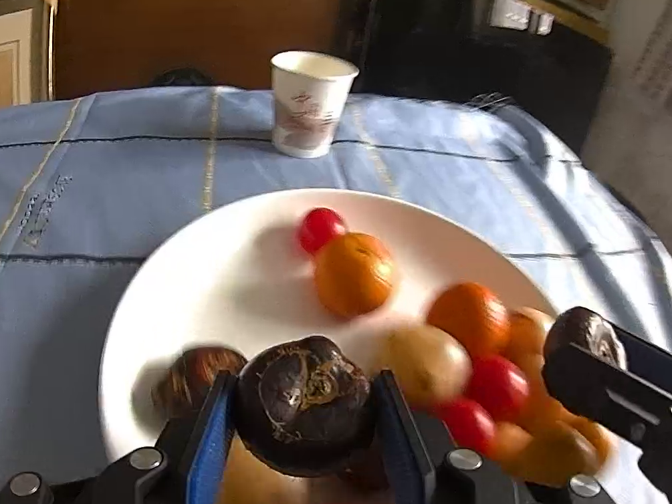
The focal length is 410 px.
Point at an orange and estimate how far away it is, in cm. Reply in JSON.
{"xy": [356, 276], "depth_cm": 20.9}
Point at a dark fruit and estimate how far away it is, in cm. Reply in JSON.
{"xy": [303, 418], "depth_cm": 10.4}
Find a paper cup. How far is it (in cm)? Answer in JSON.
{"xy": [311, 85], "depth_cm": 31.1}
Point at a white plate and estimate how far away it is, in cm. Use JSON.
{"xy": [229, 279], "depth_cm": 23.1}
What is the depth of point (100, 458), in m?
0.161
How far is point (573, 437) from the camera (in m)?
0.124
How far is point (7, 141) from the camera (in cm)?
32.6
